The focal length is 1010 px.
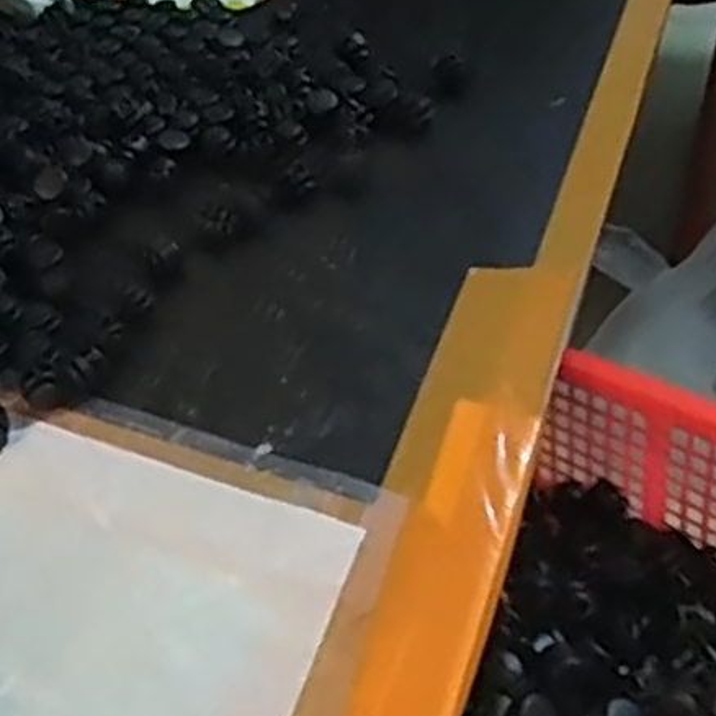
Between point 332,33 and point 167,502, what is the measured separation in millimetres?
279

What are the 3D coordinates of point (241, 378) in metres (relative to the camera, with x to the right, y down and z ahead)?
(-0.047, 0.008, 0.403)

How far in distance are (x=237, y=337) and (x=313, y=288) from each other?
0.131 ft

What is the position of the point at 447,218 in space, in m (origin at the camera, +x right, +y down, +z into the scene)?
(0.039, -0.063, 0.448)

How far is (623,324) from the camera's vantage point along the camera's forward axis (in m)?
1.096

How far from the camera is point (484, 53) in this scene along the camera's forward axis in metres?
0.523

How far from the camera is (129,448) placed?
0.382 meters

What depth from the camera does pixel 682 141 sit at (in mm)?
1155

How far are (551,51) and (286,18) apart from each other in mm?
142

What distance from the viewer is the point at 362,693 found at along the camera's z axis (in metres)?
0.324

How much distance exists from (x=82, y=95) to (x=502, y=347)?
0.259 meters

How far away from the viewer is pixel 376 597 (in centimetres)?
34.2

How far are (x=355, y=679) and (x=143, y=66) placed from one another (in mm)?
338

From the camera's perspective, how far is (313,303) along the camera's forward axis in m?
0.425

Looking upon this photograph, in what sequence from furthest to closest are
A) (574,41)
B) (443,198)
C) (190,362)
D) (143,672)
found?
(574,41) > (443,198) > (190,362) > (143,672)

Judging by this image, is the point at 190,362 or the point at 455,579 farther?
the point at 190,362

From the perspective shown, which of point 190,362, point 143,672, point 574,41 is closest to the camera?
point 143,672

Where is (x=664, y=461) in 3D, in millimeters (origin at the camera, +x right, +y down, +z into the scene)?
(121, 40, 421)

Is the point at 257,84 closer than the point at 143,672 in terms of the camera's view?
No

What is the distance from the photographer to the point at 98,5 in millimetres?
561

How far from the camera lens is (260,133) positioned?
18.76 inches

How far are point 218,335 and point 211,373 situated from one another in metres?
0.019

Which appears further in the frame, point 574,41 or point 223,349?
point 574,41
